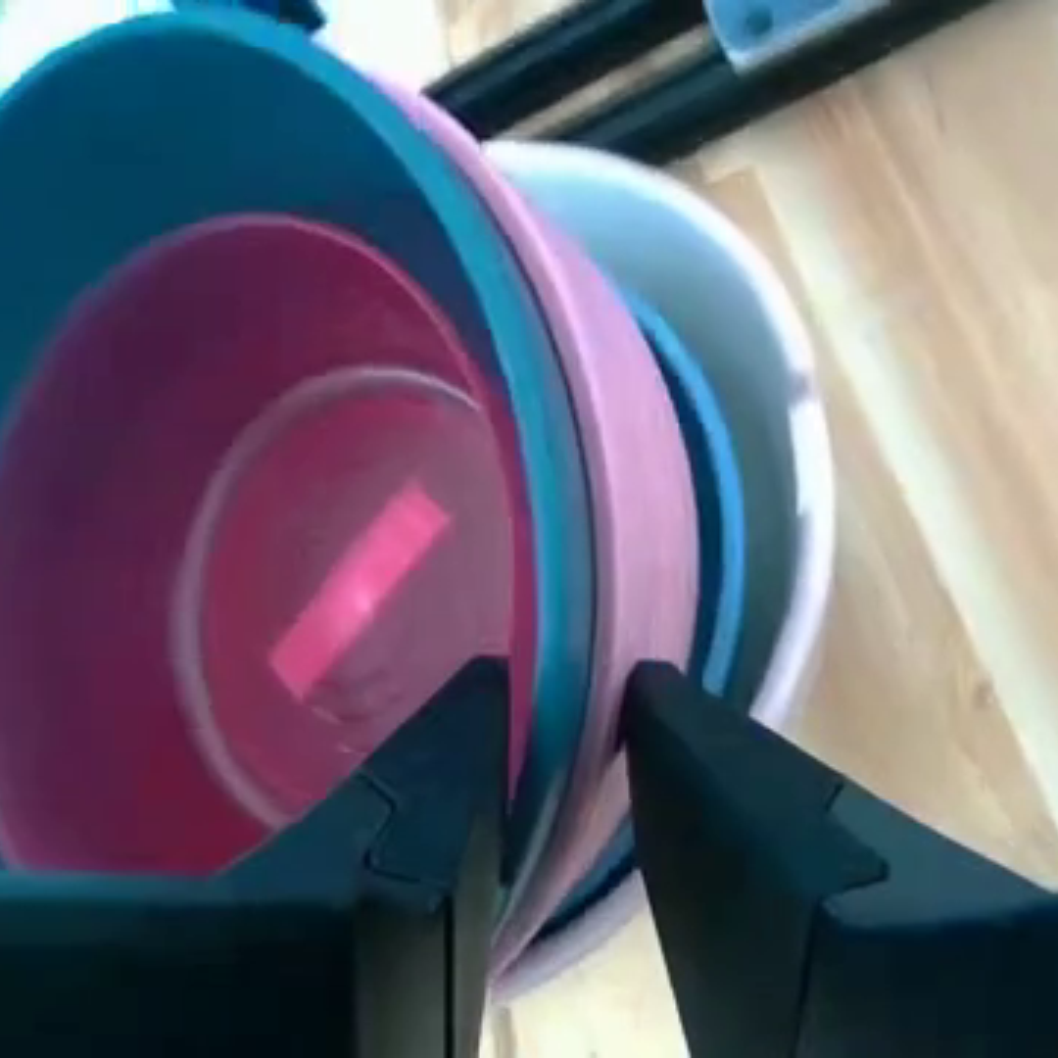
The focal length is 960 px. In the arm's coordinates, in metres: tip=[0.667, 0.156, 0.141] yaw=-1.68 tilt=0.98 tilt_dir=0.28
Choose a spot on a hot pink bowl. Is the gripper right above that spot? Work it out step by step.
Hot pink bowl: pixel (263, 574)
Where the gripper would land: (813, 883)
Offset right in the image ≈ -0.079 m
Offset up in the image ≈ 0.053 m
Image right, in the arm's axes = (cos(yaw), sin(yaw)) = (cos(-1.68), sin(-1.68)) = (-0.109, -0.994)
Image up, in the arm's axes = (-sin(yaw), cos(yaw)) = (0.994, -0.109)
Move = offset right × image right + offset up × image up = -0.079 × (-0.109, -0.994) + 0.053 × (0.994, -0.109) = (0.061, 0.073) m
Goal = tip + move = (0.667, 0.156) + (0.061, 0.073) = (0.728, 0.229) m
Length of the move = √(0.061² + 0.073²) = 0.095 m
Lined up (within 0.02 m)? 0.095 ≥ 0.02, so no
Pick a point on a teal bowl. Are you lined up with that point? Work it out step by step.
Teal bowl: pixel (116, 177)
Where the gripper would land: (813, 883)
Offset right in the image ≈ -0.062 m
Offset up in the image ≈ 0.094 m
Image right, in the arm's axes = (cos(yaw), sin(yaw)) = (cos(-1.68), sin(-1.68)) = (-0.109, -0.994)
Image up, in the arm's axes = (-sin(yaw), cos(yaw)) = (0.994, -0.109)
Move = offset right × image right + offset up × image up = -0.062 × (-0.109, -0.994) + 0.094 × (0.994, -0.109) = (0.100, 0.051) m
Goal = tip + move = (0.667, 0.156) + (0.100, 0.051) = (0.767, 0.207) m
Length of the move = √(0.100² + 0.051²) = 0.112 m
Lined up (within 0.02 m)? 0.112 ≥ 0.02, so no
